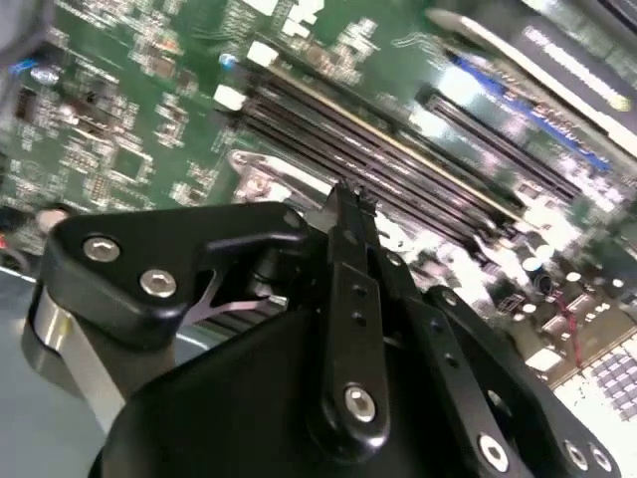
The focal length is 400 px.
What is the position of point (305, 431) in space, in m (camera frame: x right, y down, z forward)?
(-0.002, 0.031, 0.062)

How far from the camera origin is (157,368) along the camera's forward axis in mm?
70

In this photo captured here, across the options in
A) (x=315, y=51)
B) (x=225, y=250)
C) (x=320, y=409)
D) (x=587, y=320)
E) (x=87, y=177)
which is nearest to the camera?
(x=320, y=409)

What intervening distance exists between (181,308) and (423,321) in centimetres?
5.3

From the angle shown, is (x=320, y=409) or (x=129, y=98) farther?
(x=129, y=98)

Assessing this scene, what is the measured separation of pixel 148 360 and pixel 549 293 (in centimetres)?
20.8

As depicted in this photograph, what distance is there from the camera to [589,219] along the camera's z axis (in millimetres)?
204

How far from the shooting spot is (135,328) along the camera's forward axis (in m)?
0.07

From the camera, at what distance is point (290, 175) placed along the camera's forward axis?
18.8cm

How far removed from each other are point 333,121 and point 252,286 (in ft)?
0.31

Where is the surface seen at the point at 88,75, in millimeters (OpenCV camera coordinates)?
(-97, -69, 166)

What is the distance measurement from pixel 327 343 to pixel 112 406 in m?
0.04

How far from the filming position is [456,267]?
0.22 m

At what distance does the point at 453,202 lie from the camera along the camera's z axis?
19.8 centimetres

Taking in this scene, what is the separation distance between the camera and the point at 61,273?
68 millimetres

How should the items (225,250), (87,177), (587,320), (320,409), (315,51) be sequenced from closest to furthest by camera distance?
(320,409) → (225,250) → (315,51) → (87,177) → (587,320)

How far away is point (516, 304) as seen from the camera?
0.22 meters

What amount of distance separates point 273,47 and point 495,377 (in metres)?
0.14

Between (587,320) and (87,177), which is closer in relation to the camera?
(87,177)

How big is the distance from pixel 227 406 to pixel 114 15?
16.2 cm

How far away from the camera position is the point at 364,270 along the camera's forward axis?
104 millimetres

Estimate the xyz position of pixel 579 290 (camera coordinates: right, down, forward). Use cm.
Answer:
(14.4, 2.9, 21.5)

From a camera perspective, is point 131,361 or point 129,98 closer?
point 131,361
